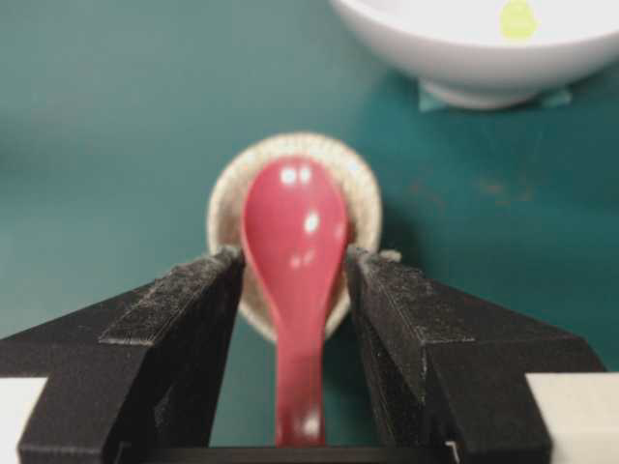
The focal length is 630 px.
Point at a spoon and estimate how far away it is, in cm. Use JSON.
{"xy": [292, 261], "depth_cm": 22.4}
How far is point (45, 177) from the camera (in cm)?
29.6
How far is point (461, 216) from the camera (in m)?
0.255
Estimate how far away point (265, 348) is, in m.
0.231
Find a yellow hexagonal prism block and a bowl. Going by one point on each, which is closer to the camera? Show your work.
Yellow hexagonal prism block: pixel (516, 17), depth ≈ 28.6 cm
Bowl: pixel (484, 58), depth ≈ 21.5 cm
Comparison: 21.5 < 28.6
Closer to the camera: bowl
